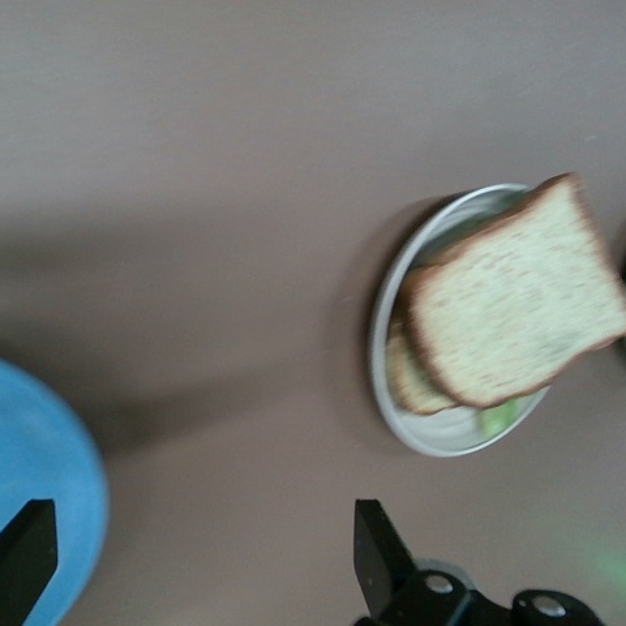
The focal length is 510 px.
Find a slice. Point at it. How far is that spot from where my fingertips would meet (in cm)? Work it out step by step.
Where the fingertips would meet: pixel (207, 509), depth ≈ 16.4 cm
Slice: pixel (526, 296), depth ≈ 33.5 cm
Ahead = object depth − fingertip depth = 33.5 − 16.4 = 17.1 cm
Right of the fingertips ≈ 20.2 cm
Down from the fingertips ≈ -7.7 cm
Straight-line distance = √(ahead² + right² + down²) = √(17.1² + 20.2² + (-7.7)²) = 27.6 cm
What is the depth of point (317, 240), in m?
0.31
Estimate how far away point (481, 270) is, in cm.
32.7
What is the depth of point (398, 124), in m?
0.32
